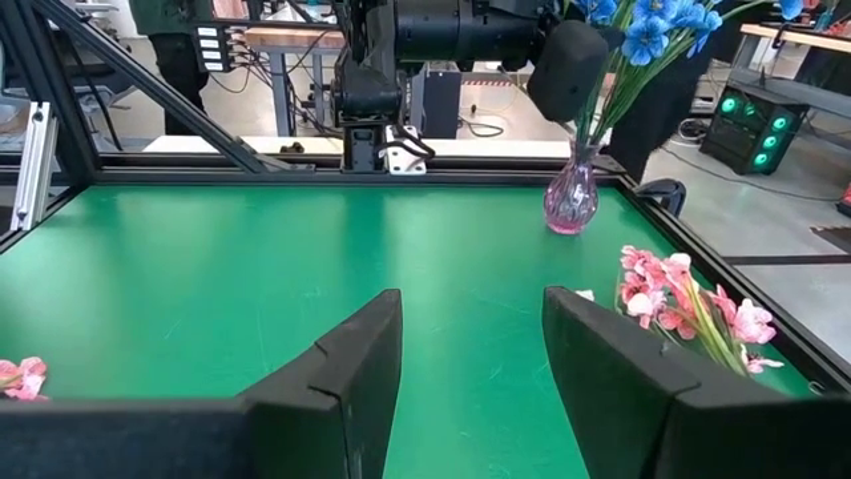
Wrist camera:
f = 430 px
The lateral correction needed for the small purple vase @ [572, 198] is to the right.
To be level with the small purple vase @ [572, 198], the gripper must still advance 38 centimetres.
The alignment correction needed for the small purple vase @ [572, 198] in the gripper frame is 16 centimetres to the right and 8 centimetres down.
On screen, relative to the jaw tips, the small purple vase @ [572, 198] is higher.
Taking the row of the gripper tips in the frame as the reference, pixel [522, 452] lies below it.
